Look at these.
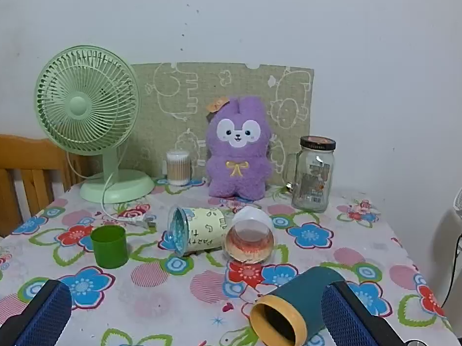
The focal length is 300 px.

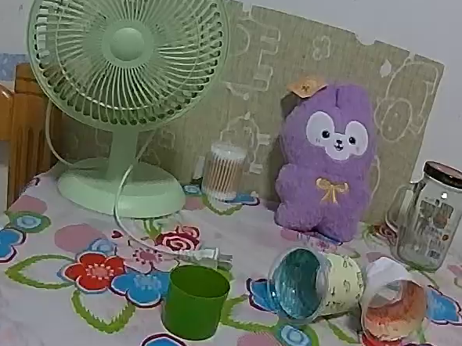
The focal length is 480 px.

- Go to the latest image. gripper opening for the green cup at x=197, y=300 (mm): 48
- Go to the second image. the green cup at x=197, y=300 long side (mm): 71
